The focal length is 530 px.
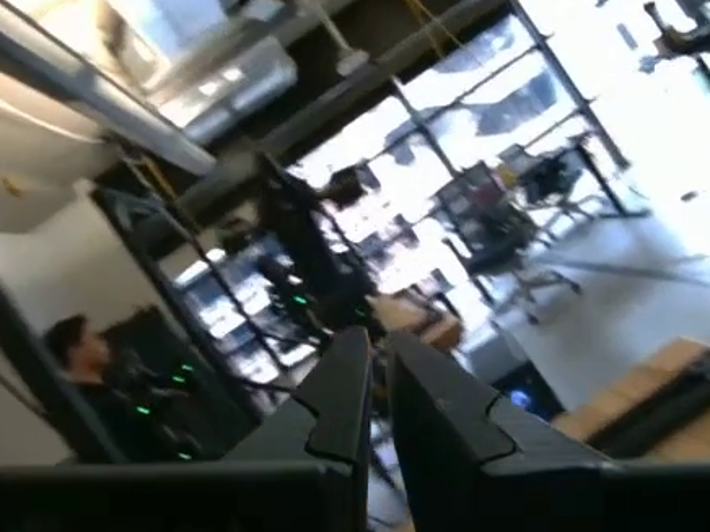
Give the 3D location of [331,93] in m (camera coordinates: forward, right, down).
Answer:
(4.484, -0.203, -1.465)

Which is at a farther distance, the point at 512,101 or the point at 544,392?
the point at 512,101

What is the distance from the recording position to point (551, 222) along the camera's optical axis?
4794 millimetres

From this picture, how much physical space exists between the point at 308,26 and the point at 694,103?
327.7cm

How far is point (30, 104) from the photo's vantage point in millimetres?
3193

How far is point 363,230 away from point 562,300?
163.6cm

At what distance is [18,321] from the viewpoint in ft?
2.04

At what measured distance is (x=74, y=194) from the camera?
4042mm

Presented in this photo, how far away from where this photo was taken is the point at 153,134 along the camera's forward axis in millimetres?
3160

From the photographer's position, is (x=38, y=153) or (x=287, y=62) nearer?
(x=38, y=153)

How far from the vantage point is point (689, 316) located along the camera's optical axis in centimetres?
258.3

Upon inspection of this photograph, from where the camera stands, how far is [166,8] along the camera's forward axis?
298.4cm

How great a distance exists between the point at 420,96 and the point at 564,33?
1295 mm

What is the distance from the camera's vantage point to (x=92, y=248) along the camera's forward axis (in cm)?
387.1

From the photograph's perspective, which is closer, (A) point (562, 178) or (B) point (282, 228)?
(B) point (282, 228)

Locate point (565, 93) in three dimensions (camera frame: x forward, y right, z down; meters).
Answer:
(4.537, 1.794, -1.471)

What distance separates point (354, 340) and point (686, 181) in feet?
15.88

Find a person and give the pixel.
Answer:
[82,360]
